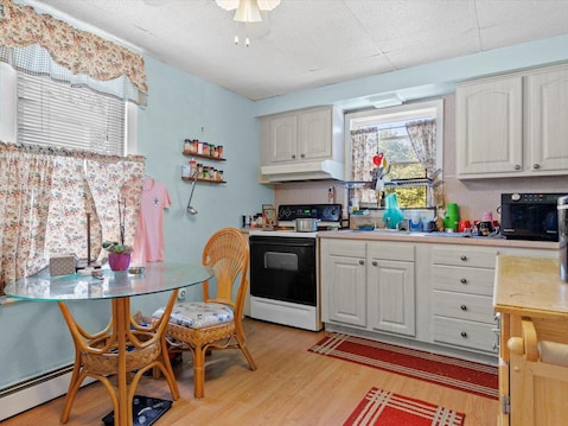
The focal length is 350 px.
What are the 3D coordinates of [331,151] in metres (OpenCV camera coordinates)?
(0.48, -0.64, 3.63)

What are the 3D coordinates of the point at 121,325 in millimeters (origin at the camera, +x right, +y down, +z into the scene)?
(-850, 587, 1742)

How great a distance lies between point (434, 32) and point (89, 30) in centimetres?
244

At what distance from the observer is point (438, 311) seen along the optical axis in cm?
280

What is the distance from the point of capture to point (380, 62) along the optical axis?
10.0ft

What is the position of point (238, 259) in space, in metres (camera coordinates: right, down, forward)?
(-0.35, 0.35, 2.60)

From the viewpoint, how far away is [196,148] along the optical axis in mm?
3134

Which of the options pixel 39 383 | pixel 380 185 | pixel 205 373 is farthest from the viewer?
pixel 380 185

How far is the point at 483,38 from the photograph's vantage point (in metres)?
2.69

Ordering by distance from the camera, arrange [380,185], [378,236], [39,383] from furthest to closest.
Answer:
[380,185] → [378,236] → [39,383]

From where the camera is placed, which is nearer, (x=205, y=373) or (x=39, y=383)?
(x=39, y=383)

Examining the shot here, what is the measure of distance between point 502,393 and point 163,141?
271cm

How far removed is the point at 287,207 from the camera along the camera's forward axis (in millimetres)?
4082

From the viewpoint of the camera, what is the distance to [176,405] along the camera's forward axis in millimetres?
1998

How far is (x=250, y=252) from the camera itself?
3585 mm

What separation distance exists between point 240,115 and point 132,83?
1415 millimetres

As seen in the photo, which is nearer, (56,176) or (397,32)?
(56,176)

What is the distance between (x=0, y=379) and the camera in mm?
1815

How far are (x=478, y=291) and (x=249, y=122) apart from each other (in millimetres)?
2752

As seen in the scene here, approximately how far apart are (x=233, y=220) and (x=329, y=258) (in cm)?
111

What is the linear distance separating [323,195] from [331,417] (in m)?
2.46

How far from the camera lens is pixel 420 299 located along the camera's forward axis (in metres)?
2.88

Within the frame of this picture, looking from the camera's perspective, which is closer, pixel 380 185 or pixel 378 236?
pixel 378 236
